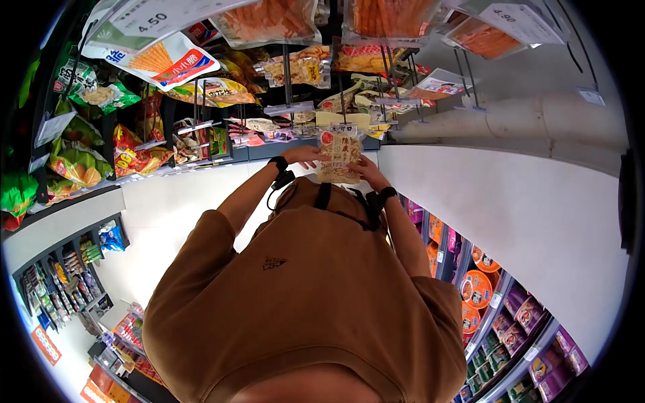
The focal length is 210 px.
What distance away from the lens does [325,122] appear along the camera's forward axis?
64.7cm

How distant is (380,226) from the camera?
0.550 meters

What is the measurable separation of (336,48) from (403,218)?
1.477ft

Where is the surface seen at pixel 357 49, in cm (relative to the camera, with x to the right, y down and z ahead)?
(8.7, -34.4, 37.7)

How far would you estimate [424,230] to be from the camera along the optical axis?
44.42 inches

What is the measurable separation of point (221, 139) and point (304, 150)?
1.992ft

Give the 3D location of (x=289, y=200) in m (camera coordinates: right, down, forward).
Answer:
(-0.076, -0.002, 0.539)

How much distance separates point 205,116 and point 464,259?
1.339 meters

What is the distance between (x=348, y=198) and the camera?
1.843ft

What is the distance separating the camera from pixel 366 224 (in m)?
0.520

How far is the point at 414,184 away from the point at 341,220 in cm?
58.9

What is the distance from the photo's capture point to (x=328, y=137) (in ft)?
2.190

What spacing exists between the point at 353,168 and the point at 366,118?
0.570 ft

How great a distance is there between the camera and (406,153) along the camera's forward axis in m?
0.898

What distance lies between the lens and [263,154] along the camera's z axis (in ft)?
4.351

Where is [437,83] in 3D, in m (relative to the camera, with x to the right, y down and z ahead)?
(0.275, -0.272, 0.366)

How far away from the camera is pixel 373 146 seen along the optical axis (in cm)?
128.3
